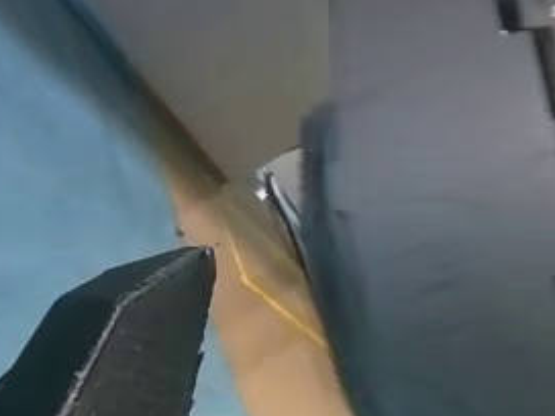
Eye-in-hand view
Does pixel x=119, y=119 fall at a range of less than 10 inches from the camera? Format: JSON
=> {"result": false}
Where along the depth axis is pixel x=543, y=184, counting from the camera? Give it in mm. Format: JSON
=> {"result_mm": 90}
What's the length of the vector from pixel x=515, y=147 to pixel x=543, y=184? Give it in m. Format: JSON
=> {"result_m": 0.005}
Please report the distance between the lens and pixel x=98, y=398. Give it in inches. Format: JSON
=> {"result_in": 2.9}
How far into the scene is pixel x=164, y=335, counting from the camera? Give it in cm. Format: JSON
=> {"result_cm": 9.1}
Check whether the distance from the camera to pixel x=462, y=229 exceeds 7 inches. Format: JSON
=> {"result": false}
